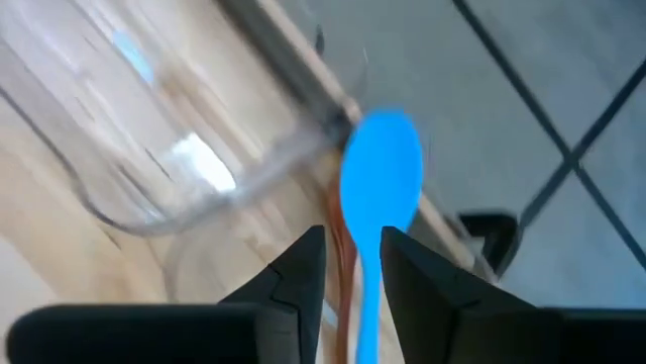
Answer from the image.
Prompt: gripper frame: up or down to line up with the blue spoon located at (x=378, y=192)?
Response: Down

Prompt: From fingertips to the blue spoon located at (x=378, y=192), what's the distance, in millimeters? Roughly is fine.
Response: Around 98 mm

